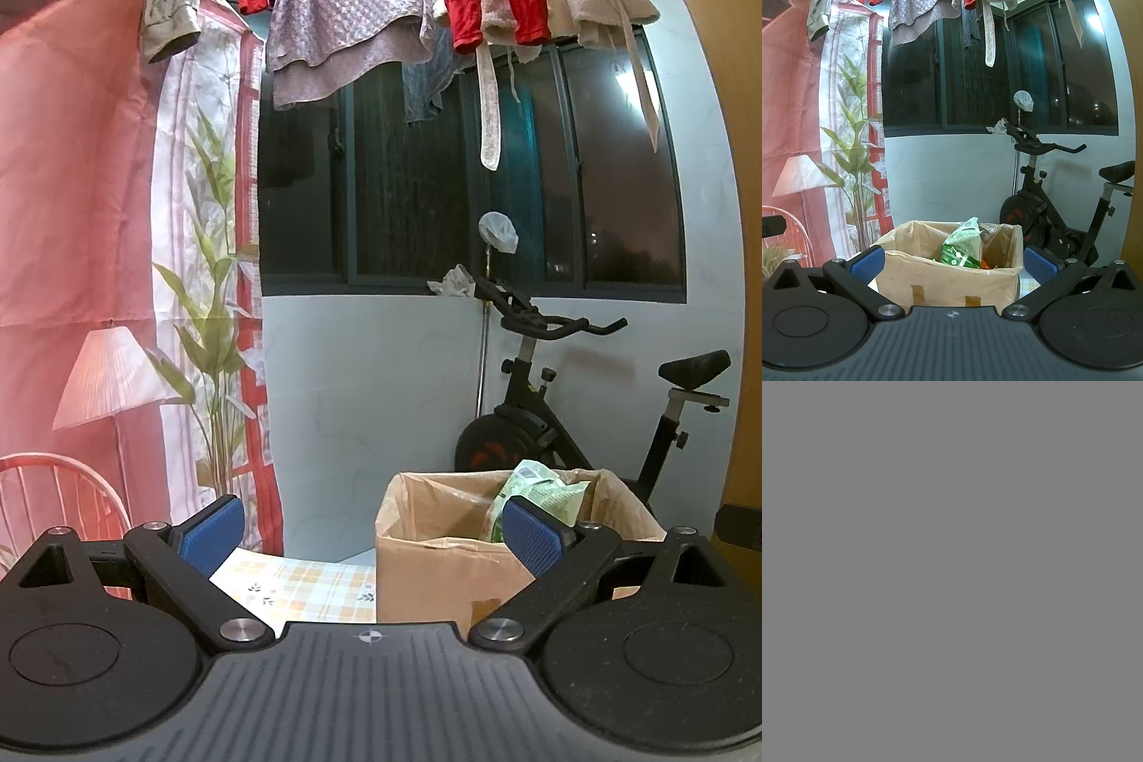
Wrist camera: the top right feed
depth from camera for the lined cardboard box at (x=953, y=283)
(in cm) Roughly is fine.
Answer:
Maybe 36 cm.
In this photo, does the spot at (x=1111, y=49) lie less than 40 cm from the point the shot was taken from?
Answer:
no
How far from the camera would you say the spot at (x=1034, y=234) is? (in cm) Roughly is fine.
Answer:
143 cm or so.
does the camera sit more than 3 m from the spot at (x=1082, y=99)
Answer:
no
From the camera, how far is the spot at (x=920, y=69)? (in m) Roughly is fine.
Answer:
1.49 m from the camera.
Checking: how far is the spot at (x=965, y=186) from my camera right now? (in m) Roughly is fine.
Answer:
1.63 m.
